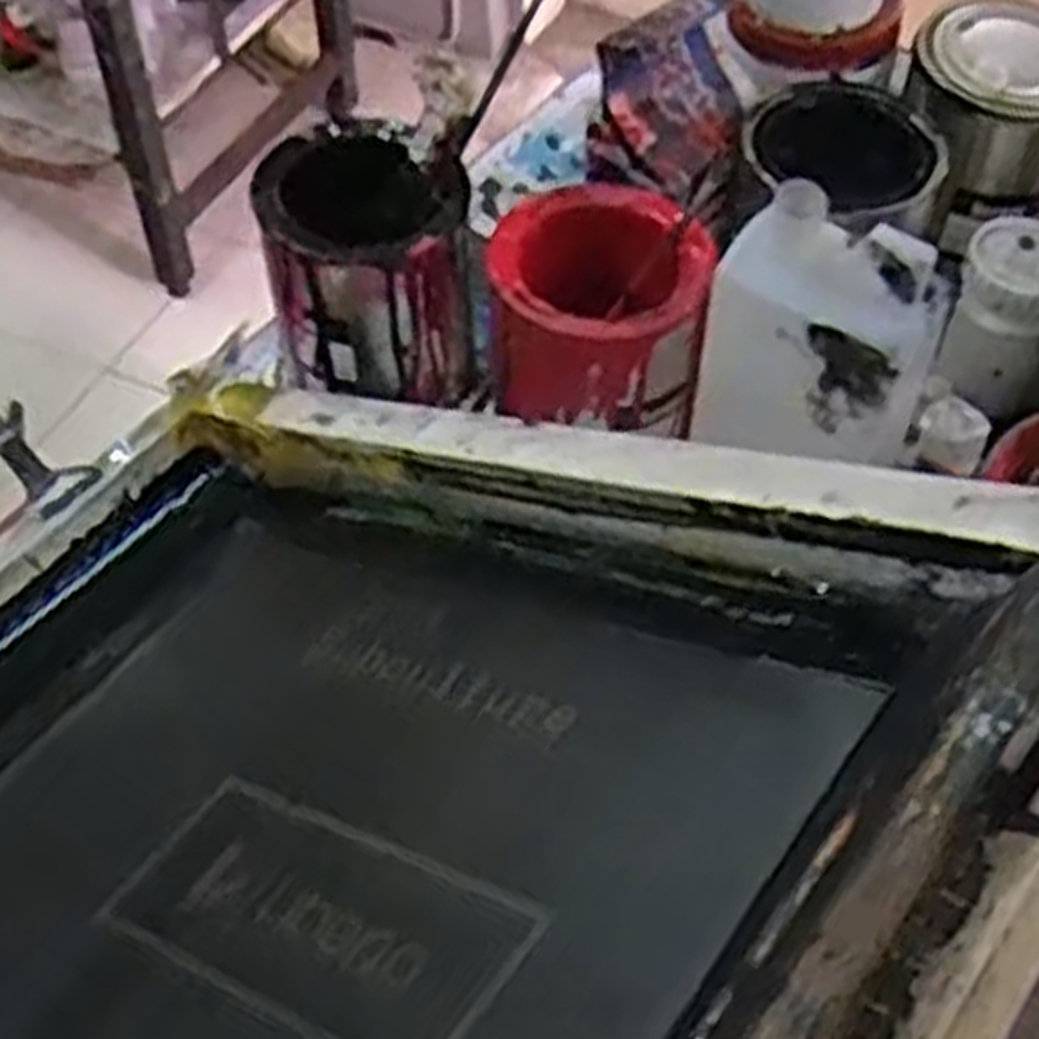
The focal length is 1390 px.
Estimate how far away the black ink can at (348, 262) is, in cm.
74.7
